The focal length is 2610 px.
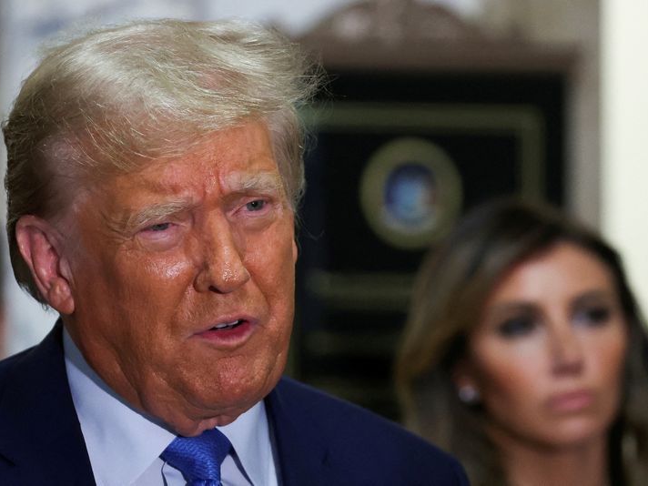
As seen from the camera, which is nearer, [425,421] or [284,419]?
[284,419]

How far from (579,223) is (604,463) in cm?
66

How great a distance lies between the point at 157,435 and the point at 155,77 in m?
0.54

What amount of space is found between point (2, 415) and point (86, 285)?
27cm

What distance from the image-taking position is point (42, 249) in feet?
10.8

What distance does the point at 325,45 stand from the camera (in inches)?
475

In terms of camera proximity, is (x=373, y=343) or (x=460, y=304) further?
(x=373, y=343)

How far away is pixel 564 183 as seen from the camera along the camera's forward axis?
12.5 meters

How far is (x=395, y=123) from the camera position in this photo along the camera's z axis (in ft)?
41.2

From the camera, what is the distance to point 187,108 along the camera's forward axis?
120 inches

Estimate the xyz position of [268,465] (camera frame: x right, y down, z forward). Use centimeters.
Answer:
(-8, 31, 361)

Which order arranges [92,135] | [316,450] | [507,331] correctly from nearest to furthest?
[92,135]
[316,450]
[507,331]

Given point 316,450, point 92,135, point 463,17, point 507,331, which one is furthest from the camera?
point 463,17

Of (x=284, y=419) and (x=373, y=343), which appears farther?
(x=373, y=343)

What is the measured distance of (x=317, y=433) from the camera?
3.70 m

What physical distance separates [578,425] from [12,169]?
2.96 metres

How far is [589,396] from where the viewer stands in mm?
6123

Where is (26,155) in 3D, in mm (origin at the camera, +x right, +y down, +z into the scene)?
(-371, -110, 3261)

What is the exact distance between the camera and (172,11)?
38.3 ft

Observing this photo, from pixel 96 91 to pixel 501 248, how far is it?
3387 mm

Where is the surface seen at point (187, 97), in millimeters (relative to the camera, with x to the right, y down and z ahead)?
(-159, -170, 3049)

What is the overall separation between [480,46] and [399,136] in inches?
26.4

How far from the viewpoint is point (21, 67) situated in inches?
448
